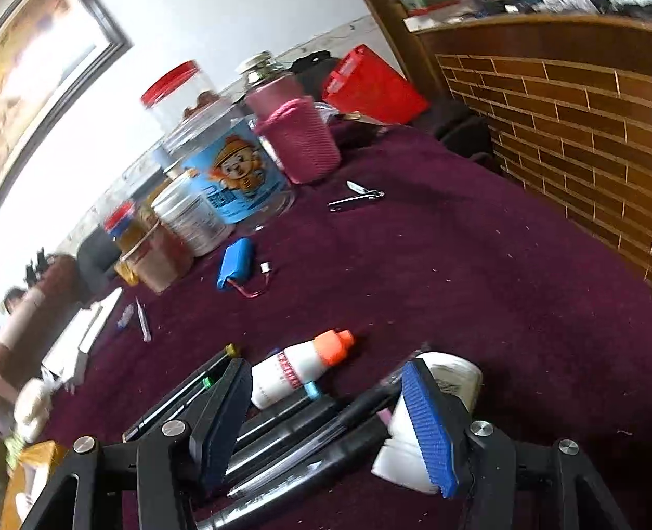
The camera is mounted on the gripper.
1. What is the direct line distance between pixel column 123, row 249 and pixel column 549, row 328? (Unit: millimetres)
470 millimeters
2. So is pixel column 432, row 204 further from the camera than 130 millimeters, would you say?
Yes
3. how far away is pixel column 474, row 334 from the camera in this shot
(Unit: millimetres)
157 millimeters
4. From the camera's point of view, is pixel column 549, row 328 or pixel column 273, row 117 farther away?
Pixel column 273, row 117
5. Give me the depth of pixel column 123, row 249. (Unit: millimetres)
381 millimeters
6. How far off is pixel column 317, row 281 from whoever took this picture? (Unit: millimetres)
262 millimeters
